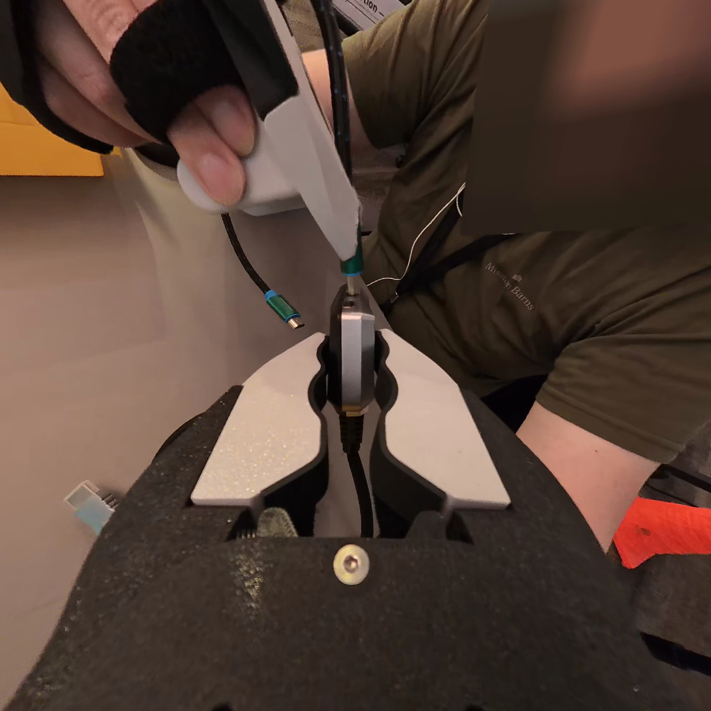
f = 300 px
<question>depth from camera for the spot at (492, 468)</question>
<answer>~2.8 inches.</answer>
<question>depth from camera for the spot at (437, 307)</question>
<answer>~15.9 inches.</answer>
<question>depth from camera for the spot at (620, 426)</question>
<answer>~8.9 inches.</answer>
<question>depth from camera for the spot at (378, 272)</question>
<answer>~17.6 inches.</answer>
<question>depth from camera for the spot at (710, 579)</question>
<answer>~57.8 inches.</answer>
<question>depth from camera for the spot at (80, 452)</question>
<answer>~8.3 inches.</answer>
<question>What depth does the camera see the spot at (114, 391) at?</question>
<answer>~9.2 inches.</answer>
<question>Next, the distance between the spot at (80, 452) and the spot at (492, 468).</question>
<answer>~10.6 inches.</answer>
